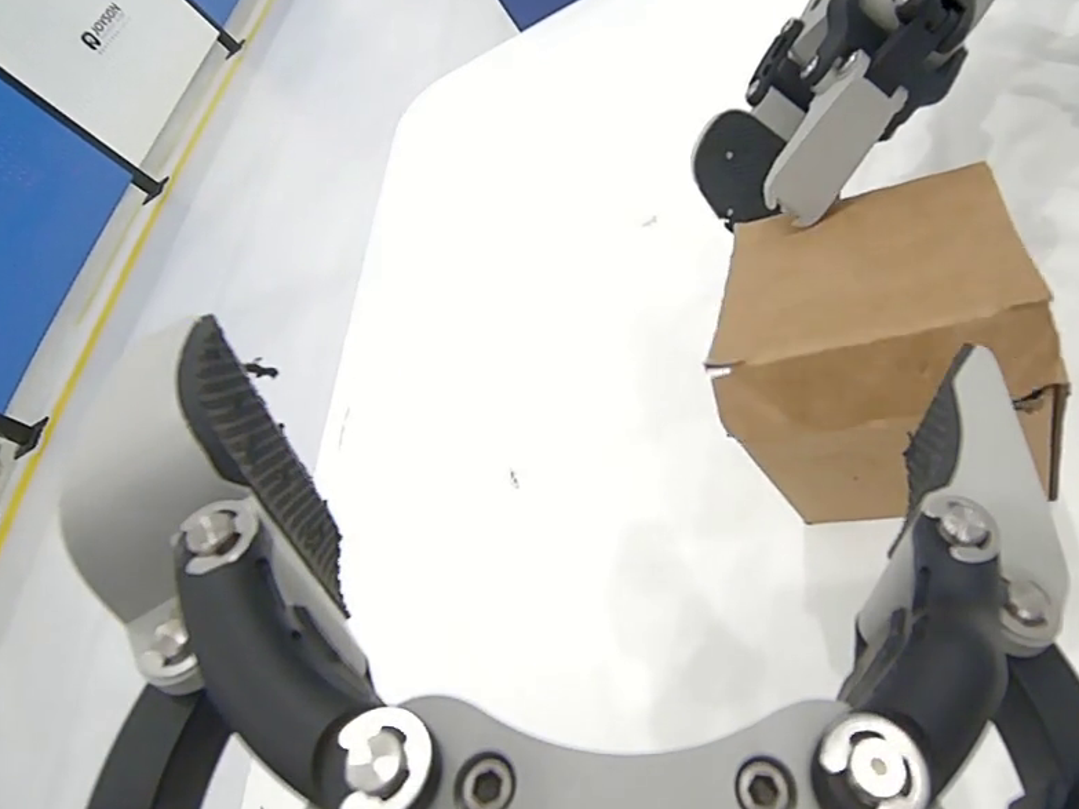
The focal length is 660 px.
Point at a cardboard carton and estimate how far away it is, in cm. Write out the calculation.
Location: (845, 320)
Endpoints: (714, 392), (1053, 323)
Apparent span = √((1053 - 714)² + (392 - 323)²) = 346 px
Physical span ≈ 8.4 cm
Depth = focal length · physical span / apparent span = 660 · 8.4 / 346 = 16.0 cm
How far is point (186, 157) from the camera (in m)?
3.339
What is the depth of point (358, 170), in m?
2.272
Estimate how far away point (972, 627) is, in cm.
7.5
